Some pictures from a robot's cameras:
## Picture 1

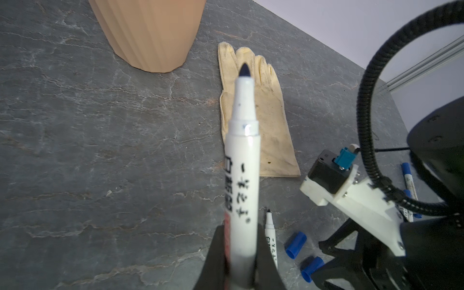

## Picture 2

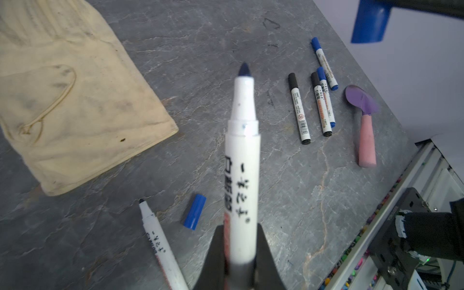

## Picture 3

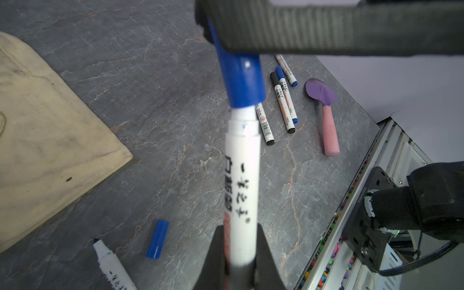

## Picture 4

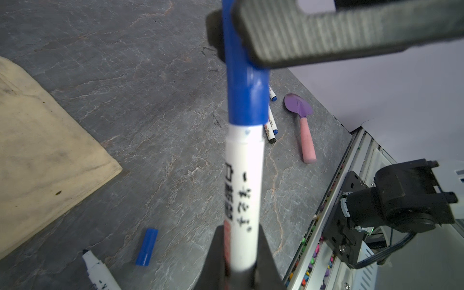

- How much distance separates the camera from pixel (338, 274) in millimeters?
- 267 millimeters
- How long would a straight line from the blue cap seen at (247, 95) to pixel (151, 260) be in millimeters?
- 222 millimeters
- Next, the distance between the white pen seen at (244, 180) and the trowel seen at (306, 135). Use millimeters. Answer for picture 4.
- 348 millimeters
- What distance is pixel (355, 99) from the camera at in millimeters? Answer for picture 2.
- 356 millimeters
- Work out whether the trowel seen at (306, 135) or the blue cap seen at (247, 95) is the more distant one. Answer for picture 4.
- the trowel
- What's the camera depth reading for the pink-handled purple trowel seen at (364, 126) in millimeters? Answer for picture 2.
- 322 millimeters
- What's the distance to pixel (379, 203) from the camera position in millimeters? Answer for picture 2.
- 298 millimeters
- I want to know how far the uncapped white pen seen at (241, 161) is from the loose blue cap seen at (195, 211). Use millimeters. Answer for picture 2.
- 149 millimeters
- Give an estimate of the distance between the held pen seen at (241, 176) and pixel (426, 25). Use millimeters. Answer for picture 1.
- 132 millimeters
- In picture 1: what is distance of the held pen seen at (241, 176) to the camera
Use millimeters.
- 56 millimeters
